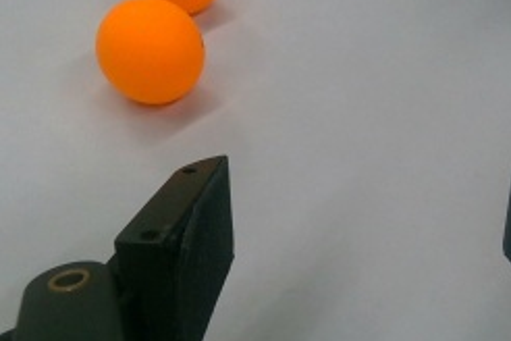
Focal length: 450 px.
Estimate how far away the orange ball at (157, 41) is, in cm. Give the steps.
Physical span ≈ 3.8 cm
Edges: (114, 85), (186, 13)
Span in the image = √((186 − 114)² + (85 − 13)²) = 102 px
Distance from the camera = focal length × physical span / span in the image = 450 × 3.8 / 102 = 16.8 cm
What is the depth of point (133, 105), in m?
0.185
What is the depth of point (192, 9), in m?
0.212
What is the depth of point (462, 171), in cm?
19.5
